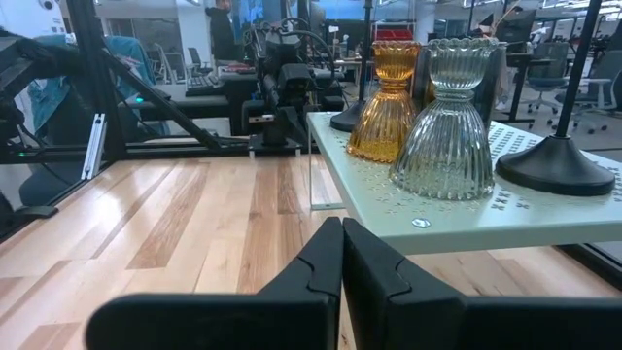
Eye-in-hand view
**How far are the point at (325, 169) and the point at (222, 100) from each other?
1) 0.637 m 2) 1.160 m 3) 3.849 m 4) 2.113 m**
1)

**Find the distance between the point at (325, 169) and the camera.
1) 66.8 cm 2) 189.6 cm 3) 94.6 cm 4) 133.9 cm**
1)

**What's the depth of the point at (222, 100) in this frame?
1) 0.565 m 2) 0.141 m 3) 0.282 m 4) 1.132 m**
4)

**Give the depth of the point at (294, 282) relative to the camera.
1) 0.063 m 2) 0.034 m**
1)

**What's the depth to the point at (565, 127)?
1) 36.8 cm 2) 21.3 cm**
2)

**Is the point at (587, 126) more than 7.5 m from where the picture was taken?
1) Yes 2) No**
2)

